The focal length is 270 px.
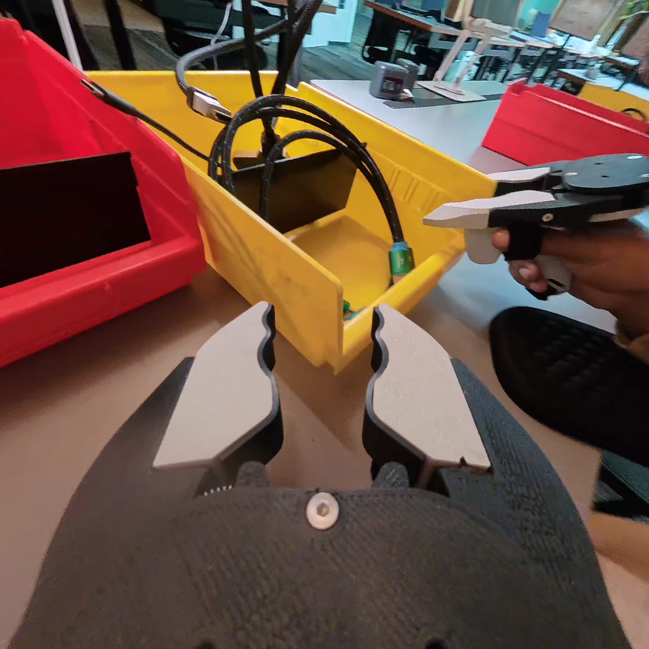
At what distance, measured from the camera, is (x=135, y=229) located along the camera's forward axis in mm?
231

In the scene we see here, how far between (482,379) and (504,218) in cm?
13.1

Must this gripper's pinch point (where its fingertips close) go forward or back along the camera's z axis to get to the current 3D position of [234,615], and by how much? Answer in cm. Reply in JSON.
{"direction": "back", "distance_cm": 10.6}

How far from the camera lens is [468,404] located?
0.076 m

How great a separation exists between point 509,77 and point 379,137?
6.129 meters

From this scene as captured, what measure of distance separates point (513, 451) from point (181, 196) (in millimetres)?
211

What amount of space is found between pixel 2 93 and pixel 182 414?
411 mm

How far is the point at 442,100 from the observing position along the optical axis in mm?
803

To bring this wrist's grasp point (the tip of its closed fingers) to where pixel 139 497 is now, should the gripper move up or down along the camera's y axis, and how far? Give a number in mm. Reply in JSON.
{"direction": "down", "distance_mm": 44}

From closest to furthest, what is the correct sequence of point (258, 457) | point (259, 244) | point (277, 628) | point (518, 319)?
point (277, 628), point (258, 457), point (259, 244), point (518, 319)

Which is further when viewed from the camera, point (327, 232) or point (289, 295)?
point (327, 232)

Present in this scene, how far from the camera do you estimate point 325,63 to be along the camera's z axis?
398.0 cm

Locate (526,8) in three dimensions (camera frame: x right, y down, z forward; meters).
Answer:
(3.102, -4.852, 4.182)

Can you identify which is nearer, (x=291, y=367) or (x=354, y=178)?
(x=291, y=367)

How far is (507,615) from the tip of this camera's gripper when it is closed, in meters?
0.120

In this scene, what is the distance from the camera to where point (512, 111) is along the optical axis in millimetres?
533

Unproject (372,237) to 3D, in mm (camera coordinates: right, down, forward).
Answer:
(58, -105, 327)

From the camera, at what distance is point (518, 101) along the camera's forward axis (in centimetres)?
51.8

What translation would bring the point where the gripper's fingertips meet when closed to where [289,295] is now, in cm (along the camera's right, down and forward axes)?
(-2.1, -0.9, 2.4)

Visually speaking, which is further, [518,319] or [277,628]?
[518,319]

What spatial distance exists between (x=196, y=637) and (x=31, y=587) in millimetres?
160

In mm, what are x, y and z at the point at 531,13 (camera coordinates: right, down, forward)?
(3164, -4754, 4161)

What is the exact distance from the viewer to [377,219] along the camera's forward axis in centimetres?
32.1

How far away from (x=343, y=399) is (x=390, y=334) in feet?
0.364

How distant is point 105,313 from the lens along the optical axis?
179mm

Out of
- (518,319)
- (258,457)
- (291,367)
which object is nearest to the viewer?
(258,457)

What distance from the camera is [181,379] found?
0.083 metres
